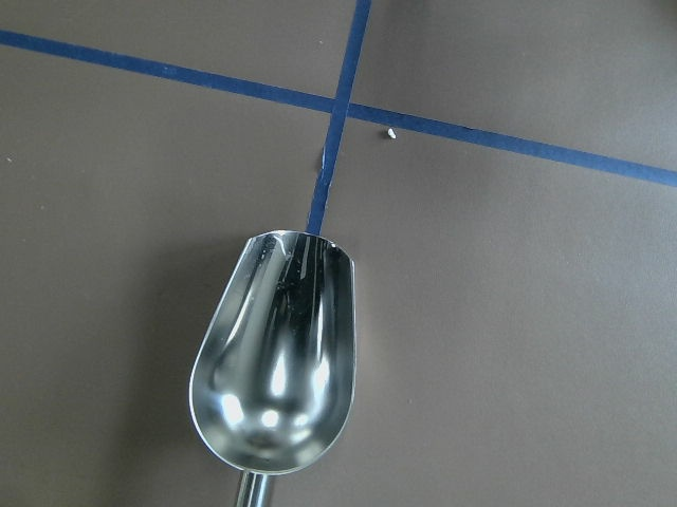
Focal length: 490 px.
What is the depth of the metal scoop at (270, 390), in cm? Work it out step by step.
True size ≈ 16.0 cm
Edges: (240, 482), (321, 238)
Size in pixels = √((321 − 240)² + (482 − 238)²) = 257 px
Distance from the camera = focal length × true size ÷ size in pixels = 490 × 16.0 ÷ 257 = 30.5 cm
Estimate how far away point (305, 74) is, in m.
0.338
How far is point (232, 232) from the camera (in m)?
0.336
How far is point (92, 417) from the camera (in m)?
0.334
